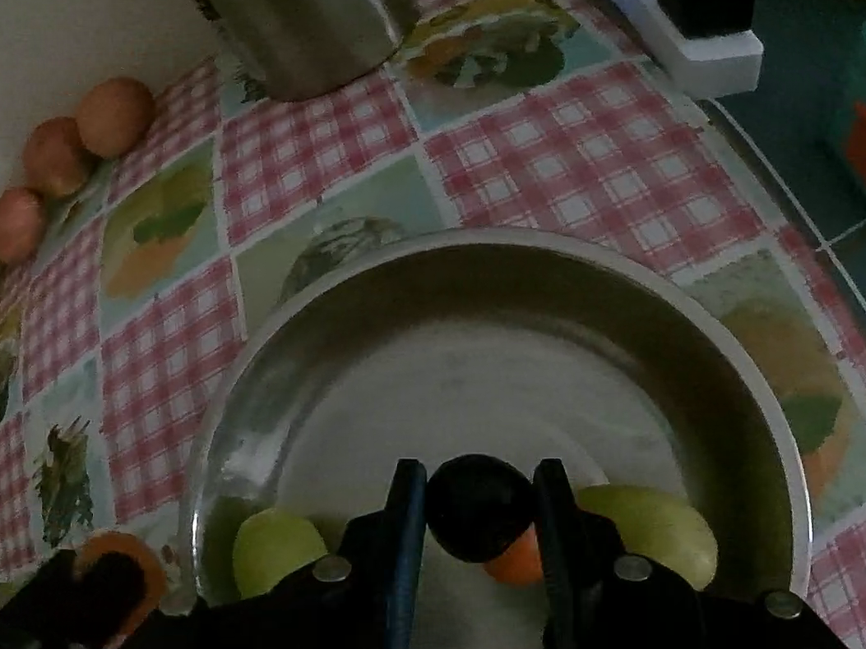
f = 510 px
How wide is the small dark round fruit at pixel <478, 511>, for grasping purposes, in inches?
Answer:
1.0
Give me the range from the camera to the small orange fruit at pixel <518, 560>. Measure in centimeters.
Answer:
14.7
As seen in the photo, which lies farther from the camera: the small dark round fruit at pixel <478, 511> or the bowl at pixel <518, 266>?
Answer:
bowl
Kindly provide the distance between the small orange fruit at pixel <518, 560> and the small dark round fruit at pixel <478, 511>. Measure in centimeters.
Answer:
4.6
